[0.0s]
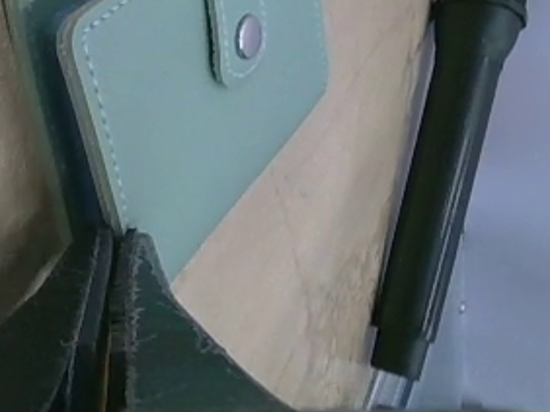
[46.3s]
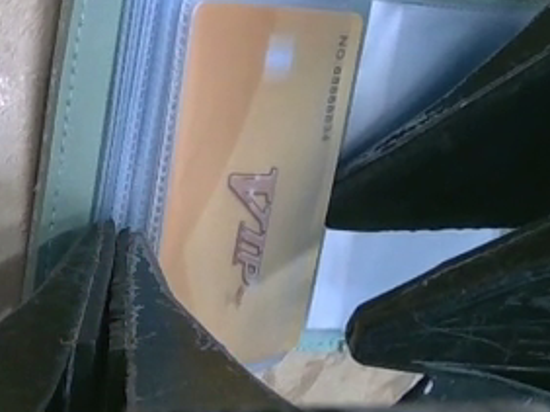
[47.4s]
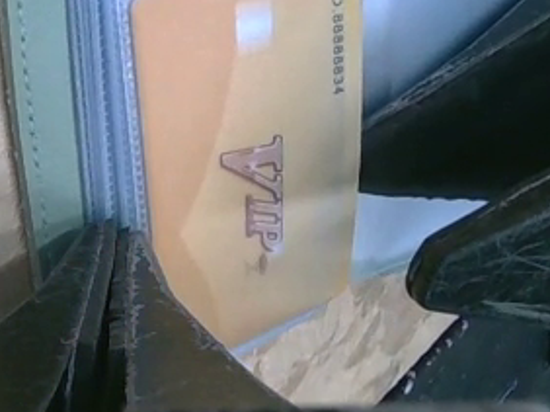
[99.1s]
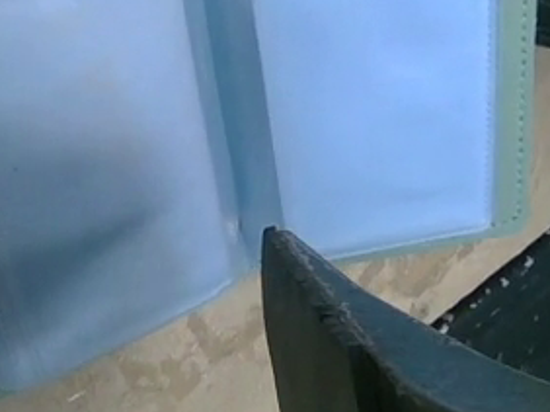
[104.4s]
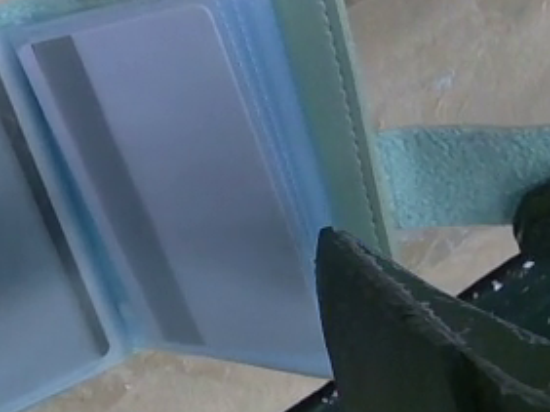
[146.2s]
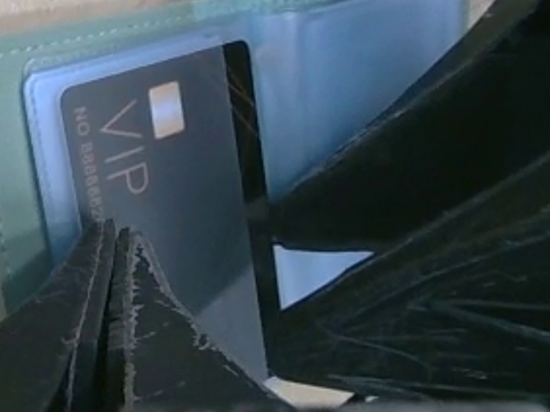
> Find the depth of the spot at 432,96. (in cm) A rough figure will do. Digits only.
18
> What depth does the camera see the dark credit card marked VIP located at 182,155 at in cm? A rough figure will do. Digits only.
17
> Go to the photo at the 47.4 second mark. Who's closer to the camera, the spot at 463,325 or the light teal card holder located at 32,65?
light teal card holder located at 32,65
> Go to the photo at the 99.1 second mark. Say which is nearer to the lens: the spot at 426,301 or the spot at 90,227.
spot at 90,227
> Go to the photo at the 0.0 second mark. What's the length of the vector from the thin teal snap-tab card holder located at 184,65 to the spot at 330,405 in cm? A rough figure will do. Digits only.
25
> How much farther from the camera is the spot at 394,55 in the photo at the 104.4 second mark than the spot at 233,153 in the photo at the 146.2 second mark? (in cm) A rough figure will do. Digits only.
5
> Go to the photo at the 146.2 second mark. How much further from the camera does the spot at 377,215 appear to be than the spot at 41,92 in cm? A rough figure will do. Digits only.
5
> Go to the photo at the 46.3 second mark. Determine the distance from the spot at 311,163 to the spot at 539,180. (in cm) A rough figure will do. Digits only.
6
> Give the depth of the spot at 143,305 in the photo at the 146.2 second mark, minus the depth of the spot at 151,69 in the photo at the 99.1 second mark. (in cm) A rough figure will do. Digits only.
-6
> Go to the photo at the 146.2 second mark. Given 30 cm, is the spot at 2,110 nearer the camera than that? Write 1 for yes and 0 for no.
1
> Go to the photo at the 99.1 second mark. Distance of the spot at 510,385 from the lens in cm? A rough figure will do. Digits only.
8
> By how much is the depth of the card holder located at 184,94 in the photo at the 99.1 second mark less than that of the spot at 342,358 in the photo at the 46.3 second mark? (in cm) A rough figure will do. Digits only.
8
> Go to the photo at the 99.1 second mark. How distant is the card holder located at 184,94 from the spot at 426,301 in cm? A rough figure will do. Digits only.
13
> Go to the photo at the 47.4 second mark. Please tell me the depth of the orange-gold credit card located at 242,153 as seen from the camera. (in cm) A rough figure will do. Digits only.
15
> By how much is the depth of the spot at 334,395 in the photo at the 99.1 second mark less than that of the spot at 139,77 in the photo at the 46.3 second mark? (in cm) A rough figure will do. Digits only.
4
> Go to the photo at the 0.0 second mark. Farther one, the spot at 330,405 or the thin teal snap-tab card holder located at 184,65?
spot at 330,405
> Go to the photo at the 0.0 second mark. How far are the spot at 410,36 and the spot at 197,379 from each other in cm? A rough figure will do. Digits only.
35
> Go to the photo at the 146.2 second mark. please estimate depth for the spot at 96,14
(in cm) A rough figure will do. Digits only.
15
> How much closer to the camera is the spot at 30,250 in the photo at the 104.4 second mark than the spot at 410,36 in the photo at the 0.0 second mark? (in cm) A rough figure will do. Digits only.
21
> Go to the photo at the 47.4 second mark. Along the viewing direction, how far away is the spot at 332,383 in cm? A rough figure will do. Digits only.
26
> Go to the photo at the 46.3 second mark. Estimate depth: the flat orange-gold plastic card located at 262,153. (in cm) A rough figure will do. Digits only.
16
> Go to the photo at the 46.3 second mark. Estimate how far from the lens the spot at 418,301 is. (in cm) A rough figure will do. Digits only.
16
